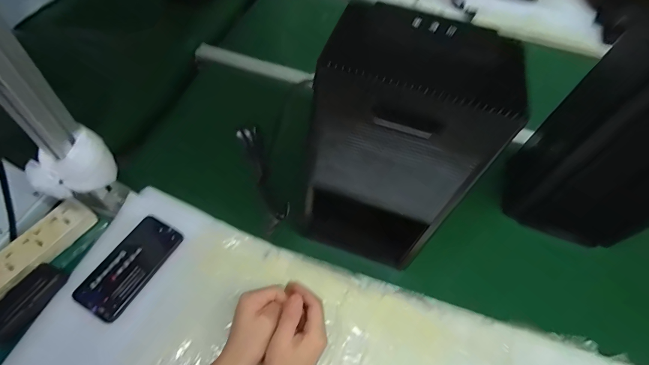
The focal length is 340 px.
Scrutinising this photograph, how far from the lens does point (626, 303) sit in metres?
0.529

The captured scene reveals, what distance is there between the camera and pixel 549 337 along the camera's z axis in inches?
20.54

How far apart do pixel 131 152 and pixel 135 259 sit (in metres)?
0.286

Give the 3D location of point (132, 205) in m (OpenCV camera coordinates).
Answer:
(-0.320, 0.037, 0.555)

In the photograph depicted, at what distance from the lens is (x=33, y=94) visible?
406 millimetres

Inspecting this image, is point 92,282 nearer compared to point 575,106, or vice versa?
point 92,282

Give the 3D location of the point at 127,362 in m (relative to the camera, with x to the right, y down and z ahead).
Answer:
(-0.261, 0.237, 0.442)

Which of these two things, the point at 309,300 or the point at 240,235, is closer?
the point at 309,300

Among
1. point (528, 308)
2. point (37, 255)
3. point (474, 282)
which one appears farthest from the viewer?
point (474, 282)

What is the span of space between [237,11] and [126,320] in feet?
2.855

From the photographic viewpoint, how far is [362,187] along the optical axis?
0.450 meters

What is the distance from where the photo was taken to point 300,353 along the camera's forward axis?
40.6cm

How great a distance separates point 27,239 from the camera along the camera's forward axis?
1.650 ft

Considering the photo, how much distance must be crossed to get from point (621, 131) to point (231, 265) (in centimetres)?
56.7

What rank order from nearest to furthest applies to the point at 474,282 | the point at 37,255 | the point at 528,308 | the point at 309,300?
the point at 309,300 → the point at 37,255 → the point at 528,308 → the point at 474,282

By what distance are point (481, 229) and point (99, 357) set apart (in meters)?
0.702

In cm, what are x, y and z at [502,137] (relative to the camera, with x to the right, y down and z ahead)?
(15.9, -4.1, 31.4)

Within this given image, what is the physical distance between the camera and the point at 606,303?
546mm

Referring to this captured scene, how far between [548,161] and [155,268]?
64.4 cm

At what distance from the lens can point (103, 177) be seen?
1.581 feet

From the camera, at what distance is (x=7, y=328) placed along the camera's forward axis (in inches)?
17.34

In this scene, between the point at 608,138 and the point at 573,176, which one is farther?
the point at 573,176

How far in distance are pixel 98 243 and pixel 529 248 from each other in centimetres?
75.9
